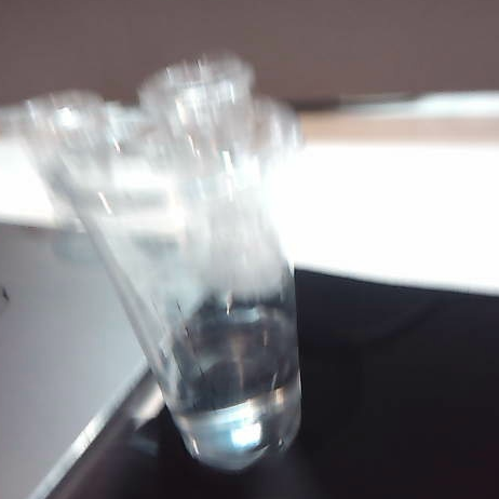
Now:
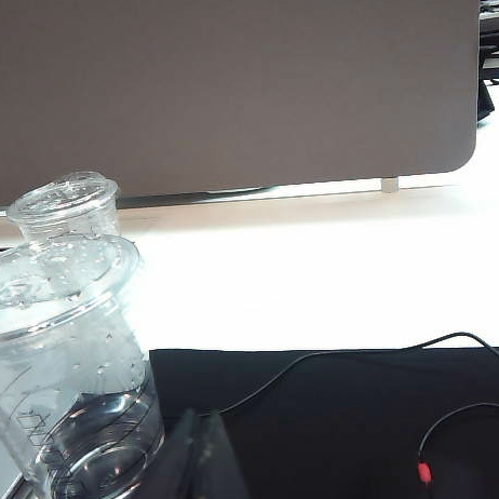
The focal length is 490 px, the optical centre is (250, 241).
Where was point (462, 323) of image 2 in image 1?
out of view
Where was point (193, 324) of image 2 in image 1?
[322, 241]
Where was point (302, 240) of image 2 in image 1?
[453, 163]
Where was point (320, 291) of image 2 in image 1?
[475, 220]
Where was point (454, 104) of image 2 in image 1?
out of view
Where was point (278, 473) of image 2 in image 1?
[424, 413]
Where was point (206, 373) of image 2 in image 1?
[337, 292]
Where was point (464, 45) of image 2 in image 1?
out of view
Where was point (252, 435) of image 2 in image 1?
[391, 367]
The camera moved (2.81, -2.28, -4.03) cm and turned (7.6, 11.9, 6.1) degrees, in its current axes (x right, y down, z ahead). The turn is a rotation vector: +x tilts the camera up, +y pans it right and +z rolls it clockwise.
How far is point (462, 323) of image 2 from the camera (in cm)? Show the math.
Match in image 1: out of view, so can't triangulate
Depth ≈ 37.5 cm
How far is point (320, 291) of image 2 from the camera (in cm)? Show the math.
Match in image 1: (475, 220)
Lens distortion: small
Corrected for the turn = (475, 220) rotated by (-7.6, -11.9, -6.1) degrees = (361, 267)
Disparity in x = 361 - 320 = 41 px
Pixels from centre = 361 - 250 = 111 px
Depth = (focal length · move right - pixels from centre · move ahead) / disparity = (490 · 2.81 - 111 · (-4.03)) / 41 = (1376.9 - (-447.33)) / 41 = 1824.23 / 41 = 44.5 cm
